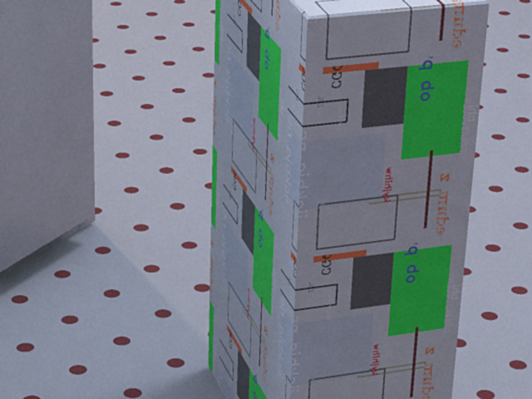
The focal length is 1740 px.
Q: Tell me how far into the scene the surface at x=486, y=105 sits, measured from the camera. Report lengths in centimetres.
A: 93cm
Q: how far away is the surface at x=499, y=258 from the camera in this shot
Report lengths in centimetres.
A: 78cm
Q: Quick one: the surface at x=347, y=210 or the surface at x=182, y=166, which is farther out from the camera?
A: the surface at x=182, y=166
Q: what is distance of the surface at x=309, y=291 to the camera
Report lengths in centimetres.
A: 57cm
